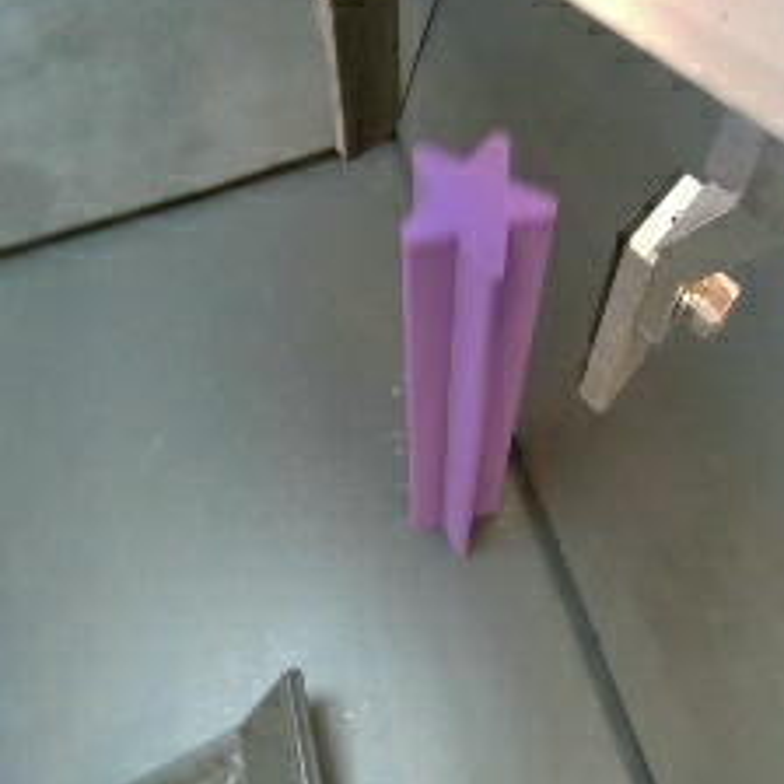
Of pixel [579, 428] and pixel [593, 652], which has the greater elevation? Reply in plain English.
Pixel [579, 428] is higher.
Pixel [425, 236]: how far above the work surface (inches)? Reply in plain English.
Its height is 5.9 inches.
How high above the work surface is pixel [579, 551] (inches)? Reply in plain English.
Its height is 0.7 inches.
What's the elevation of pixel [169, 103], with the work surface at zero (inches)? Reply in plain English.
It's 1.6 inches up.
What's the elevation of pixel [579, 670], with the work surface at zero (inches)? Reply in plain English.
It's 0.0 inches up.
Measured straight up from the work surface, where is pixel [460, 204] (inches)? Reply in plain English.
Its height is 5.9 inches.
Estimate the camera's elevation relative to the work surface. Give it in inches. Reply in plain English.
The camera is at 10.0 inches.
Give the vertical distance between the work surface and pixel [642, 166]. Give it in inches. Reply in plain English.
It's 3.4 inches up.
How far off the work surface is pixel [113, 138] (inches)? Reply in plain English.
Its height is 1.3 inches.
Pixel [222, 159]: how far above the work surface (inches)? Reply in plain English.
It's 0.6 inches up.
